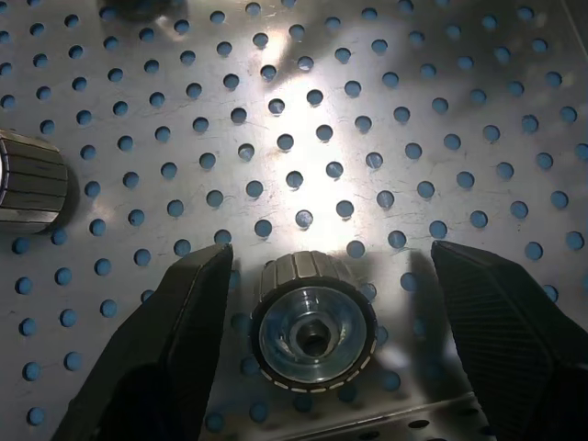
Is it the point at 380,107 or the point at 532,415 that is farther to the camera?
the point at 380,107

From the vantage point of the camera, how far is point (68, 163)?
5.28 inches

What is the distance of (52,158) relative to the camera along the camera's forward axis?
0.403 ft

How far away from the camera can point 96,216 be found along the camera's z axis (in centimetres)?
13.0

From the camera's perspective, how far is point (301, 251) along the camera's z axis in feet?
0.403

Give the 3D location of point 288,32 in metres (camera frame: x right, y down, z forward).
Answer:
(-0.003, -0.075, 0.139)

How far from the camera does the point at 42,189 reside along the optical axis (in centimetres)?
11.8

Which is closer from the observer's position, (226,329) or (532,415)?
(532,415)

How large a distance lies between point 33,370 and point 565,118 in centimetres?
20.3

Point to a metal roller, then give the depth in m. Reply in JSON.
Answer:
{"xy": [313, 333], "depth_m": 0.093}

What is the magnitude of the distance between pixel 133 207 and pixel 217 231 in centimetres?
3.2

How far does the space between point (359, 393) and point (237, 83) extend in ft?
0.383

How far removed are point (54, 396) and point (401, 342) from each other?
11.5 centimetres

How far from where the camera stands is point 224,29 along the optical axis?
14.0 cm

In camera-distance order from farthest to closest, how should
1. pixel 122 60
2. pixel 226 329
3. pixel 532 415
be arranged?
pixel 122 60 → pixel 226 329 → pixel 532 415

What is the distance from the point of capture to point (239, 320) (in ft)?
0.390

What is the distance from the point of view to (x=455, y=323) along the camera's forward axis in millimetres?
94

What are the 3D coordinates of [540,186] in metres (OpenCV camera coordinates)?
(0.084, -0.013, 0.123)
